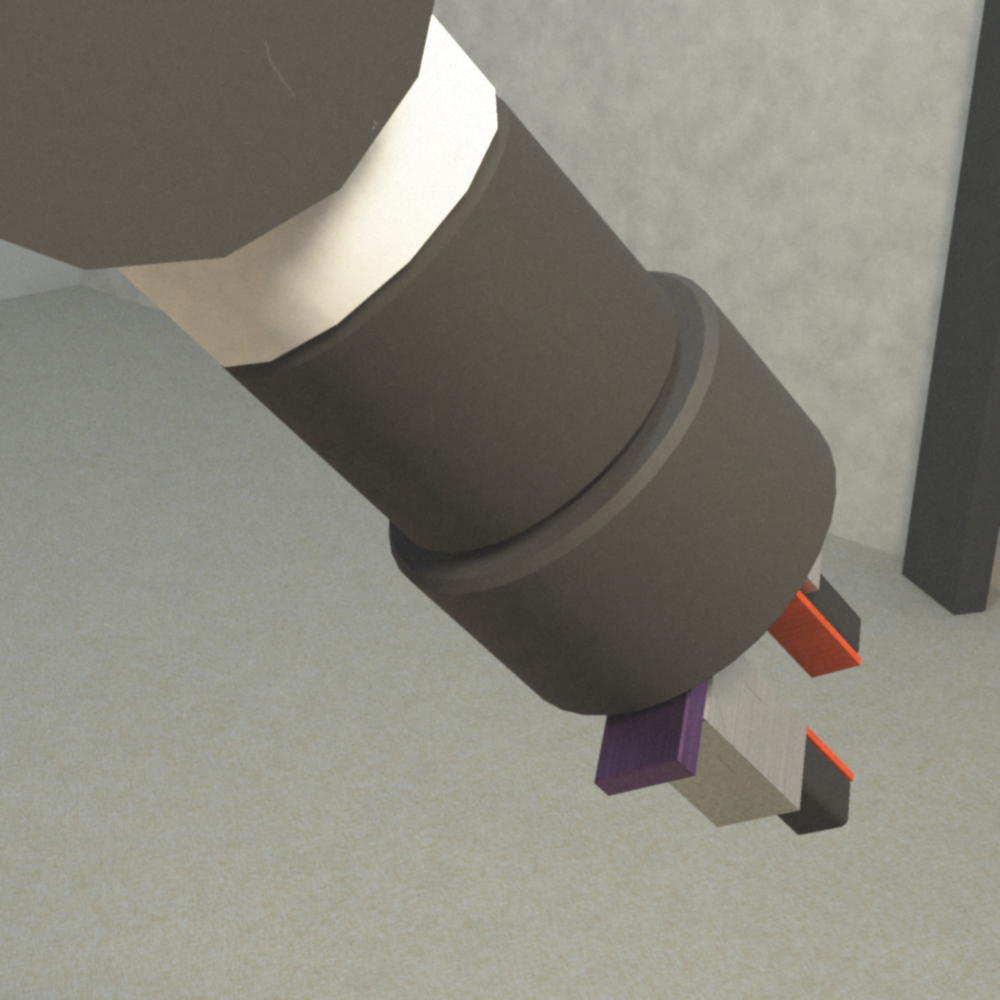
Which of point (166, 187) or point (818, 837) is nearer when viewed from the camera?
point (166, 187)

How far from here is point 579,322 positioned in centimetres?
27.8

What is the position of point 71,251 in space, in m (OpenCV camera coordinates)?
(-0.061, -0.035, 0.224)

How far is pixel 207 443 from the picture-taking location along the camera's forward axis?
10.138ft

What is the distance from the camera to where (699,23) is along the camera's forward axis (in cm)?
268.8

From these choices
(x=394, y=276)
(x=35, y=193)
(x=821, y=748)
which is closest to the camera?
(x=35, y=193)

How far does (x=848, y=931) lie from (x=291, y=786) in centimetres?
69.6

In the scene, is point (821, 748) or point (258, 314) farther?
point (821, 748)

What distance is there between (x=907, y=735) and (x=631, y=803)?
0.432m

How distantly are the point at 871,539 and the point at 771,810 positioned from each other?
2.467 m

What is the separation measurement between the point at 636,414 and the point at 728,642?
5.0cm

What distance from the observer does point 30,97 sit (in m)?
0.214

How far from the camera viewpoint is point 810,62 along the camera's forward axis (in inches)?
101.12

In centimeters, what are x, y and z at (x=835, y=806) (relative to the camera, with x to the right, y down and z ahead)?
(7.5, 6.8, 35.1)

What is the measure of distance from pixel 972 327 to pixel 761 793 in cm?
217.3

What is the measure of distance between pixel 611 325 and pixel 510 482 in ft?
0.110

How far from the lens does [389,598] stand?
2.483 metres

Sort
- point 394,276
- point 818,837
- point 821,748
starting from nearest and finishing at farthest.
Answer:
point 394,276 → point 821,748 → point 818,837

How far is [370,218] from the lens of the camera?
25.3 centimetres

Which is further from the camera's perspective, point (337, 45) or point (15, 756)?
point (15, 756)

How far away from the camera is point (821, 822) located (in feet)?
1.162

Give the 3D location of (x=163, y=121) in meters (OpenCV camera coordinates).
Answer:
(-0.047, -0.053, 0.223)

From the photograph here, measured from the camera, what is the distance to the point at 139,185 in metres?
0.225
